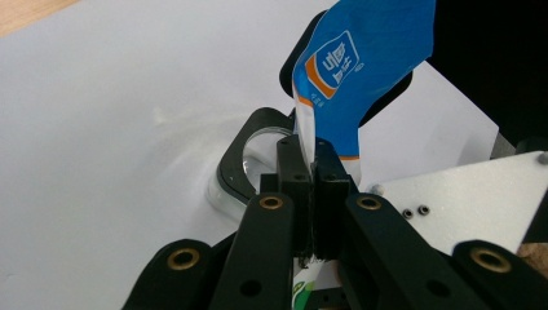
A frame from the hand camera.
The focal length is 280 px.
the surface at (222,105)/the surface at (368,225) closer to camera: the surface at (368,225)
the surface at (88,60) depth estimate: 26.7 cm
the surface at (248,91) observed depth: 31.7 cm
the surface at (73,151) observed depth: 23.4 cm
